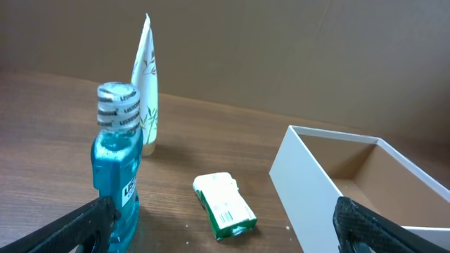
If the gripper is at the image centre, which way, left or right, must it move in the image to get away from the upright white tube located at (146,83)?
right

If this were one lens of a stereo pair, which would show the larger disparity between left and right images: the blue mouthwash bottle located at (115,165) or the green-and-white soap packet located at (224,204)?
the blue mouthwash bottle

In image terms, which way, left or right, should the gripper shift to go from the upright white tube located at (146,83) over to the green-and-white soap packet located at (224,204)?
right

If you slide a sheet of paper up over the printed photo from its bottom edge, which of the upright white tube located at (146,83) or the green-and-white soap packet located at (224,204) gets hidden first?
the green-and-white soap packet

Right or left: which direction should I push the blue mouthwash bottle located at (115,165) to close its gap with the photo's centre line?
right

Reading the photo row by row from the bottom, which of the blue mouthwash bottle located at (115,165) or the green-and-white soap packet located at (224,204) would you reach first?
the green-and-white soap packet

